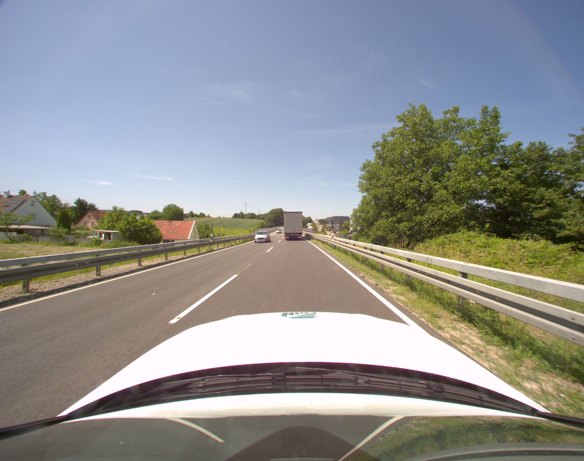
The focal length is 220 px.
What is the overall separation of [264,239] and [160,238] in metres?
21.2

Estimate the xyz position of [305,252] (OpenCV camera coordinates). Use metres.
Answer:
(0.63, 1.55, 14.63)

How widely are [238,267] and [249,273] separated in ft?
4.58

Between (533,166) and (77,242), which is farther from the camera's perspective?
(77,242)

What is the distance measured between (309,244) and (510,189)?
15212 mm

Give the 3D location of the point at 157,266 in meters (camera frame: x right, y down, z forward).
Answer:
(-6.29, 1.66, 9.93)

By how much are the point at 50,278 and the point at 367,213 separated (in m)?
19.3

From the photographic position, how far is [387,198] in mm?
17178

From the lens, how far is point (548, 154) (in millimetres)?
13755

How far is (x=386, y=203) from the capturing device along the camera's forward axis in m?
17.1

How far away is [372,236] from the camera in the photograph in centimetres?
2166

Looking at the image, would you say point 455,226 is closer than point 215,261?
No

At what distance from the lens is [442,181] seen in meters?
15.6

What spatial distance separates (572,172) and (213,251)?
21360 mm

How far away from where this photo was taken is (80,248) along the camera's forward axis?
84.9ft

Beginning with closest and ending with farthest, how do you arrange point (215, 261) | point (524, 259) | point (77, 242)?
point (524, 259), point (215, 261), point (77, 242)

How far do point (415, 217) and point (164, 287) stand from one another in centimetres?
1486

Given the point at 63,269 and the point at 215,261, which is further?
the point at 215,261

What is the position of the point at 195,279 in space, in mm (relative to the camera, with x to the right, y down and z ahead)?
(-3220, 1598, 7003)

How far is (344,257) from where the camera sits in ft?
39.6

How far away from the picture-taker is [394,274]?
6.95 m

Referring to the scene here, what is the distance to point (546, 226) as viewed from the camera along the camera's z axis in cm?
1293

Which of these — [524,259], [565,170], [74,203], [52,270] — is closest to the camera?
[52,270]
